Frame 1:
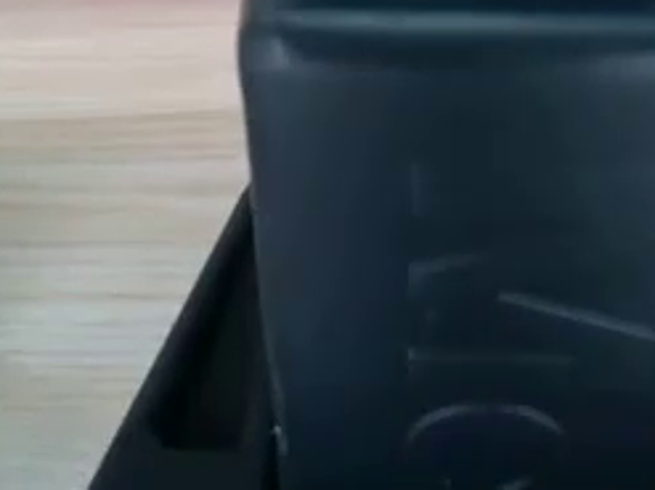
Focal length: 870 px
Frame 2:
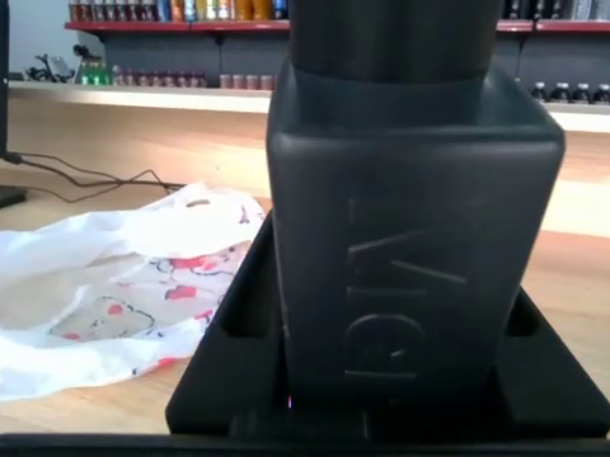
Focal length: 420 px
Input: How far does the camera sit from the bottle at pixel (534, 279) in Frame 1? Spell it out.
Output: six centimetres
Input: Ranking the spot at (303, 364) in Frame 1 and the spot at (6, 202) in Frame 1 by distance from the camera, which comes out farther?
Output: the spot at (6, 202) in Frame 1
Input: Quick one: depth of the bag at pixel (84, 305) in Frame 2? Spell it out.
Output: thirty-six centimetres
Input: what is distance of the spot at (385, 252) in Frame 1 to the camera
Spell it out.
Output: six centimetres
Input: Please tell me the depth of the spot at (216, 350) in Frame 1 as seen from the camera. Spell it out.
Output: nine centimetres
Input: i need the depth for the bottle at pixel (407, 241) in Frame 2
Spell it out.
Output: six centimetres
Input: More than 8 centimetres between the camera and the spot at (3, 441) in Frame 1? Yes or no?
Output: yes
